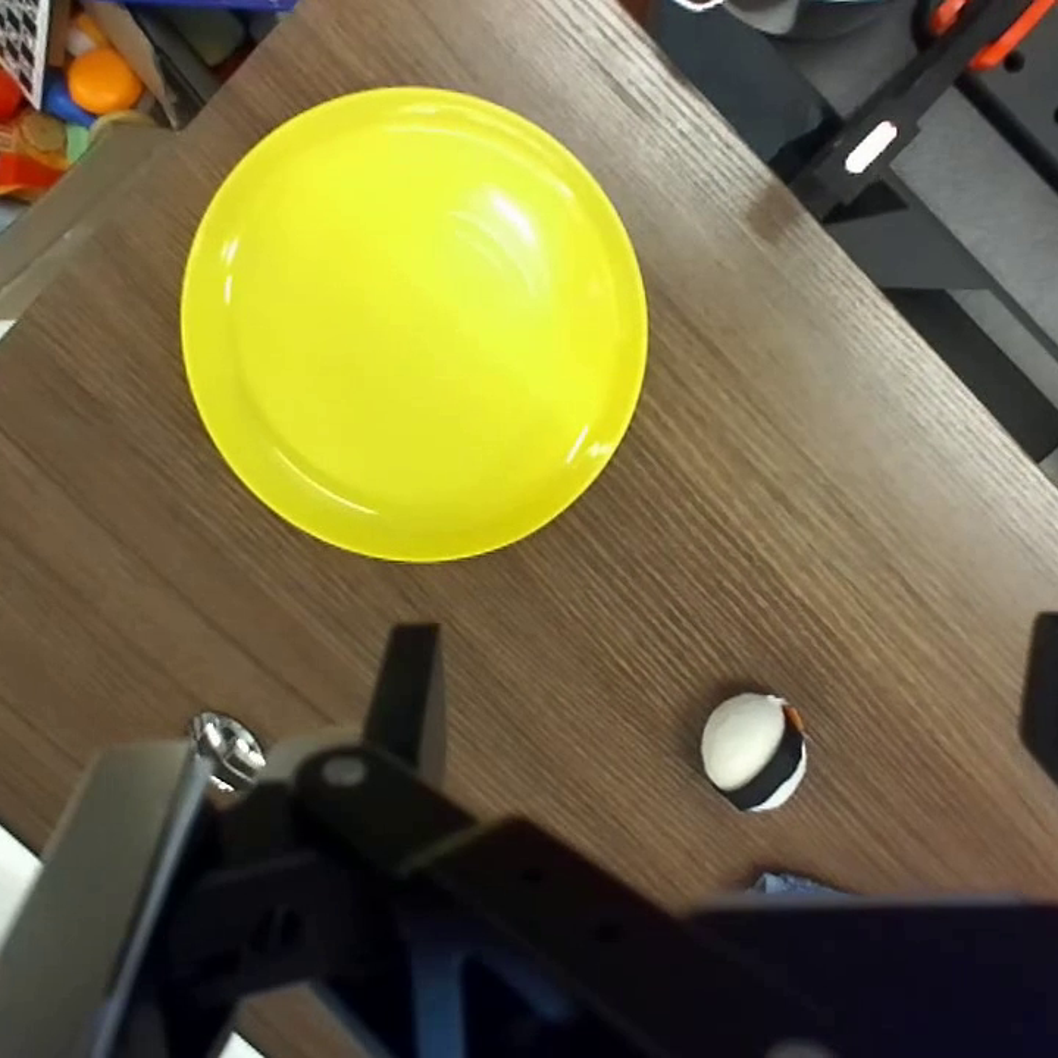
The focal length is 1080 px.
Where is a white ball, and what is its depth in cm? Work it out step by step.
Pixel: (750, 751)
Opposite edges: (754, 692), (754, 811)
Span in pixels = 811 - 692 = 119 px
True span ≈ 5.0 cm
Depth = focal length × true span / span in pixels = 1080 × 5.0 / 119 = 45.4 cm
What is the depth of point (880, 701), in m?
0.48
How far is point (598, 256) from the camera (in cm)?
43.1
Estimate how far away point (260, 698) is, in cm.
48.7
